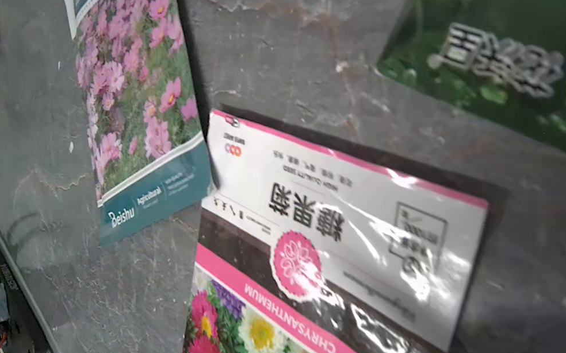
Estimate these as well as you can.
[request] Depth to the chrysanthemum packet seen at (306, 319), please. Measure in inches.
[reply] 5.5 in
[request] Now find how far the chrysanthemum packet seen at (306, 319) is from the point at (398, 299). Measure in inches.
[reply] 1.5 in
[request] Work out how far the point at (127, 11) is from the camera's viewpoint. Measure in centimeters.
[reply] 21.3 cm
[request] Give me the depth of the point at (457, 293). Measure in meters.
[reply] 0.103 m
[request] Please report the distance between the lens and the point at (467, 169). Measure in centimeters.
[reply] 10.2 cm
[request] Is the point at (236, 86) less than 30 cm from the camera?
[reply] Yes
